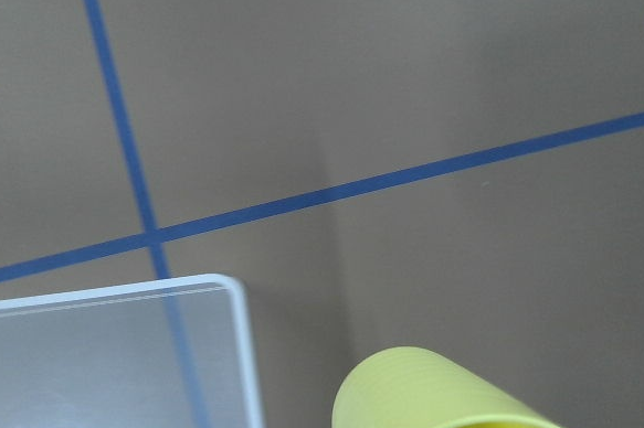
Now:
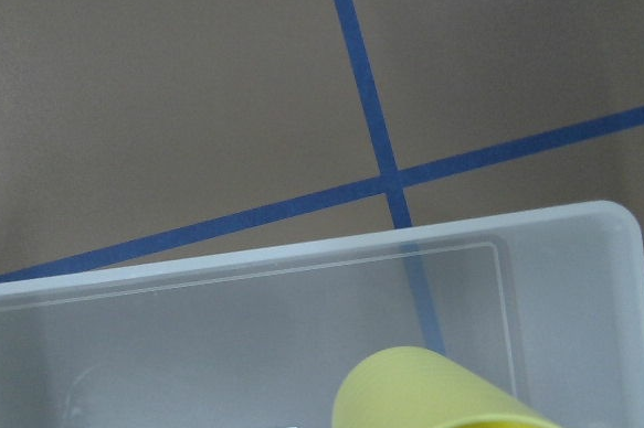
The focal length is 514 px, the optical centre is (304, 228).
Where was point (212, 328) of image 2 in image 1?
[6, 352]
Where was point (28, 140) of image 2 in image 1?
out of view
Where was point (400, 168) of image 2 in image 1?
[160, 227]
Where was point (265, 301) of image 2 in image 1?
[48, 332]
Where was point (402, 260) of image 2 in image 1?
[158, 301]
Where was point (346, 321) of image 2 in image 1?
[113, 348]
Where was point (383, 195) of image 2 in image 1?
[146, 249]
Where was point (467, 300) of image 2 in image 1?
[210, 332]
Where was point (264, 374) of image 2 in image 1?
[47, 389]
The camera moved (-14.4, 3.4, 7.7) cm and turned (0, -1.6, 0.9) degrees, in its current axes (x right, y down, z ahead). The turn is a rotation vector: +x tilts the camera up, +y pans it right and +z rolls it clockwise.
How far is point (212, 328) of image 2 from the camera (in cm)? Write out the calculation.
Same point in image 1: (6, 352)
Lens distortion: small
Corrected for the turn = (6, 352) rotated by (0, 1.6, -0.9) degrees = (27, 355)
Parallax in x = 27 - 212 = -185 px
Pixels from centre = 27 - 304 = -277 px
Depth = (focal length * move right - pixels from centre * move ahead) / parallax = (514 * (-14.4) - (-277) * 7.7) / (-185) = (-7401.6 - (-2132.9)) / (-185) = -5268.7 / (-185) = 28.5 cm
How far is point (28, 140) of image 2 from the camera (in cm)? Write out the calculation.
Same point in image 1: out of view, so can't triangulate
Estimated depth ≈ 28.6 cm
